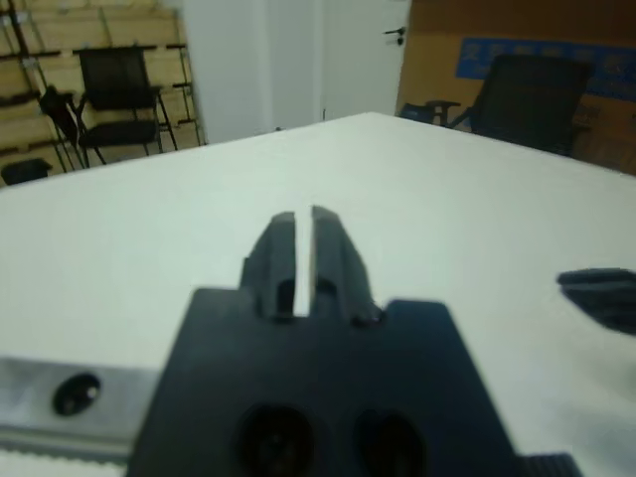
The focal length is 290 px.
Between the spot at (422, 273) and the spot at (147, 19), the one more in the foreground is the spot at (422, 273).
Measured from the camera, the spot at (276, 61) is 2.380 m away.
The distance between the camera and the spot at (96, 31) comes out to 1.986 m.
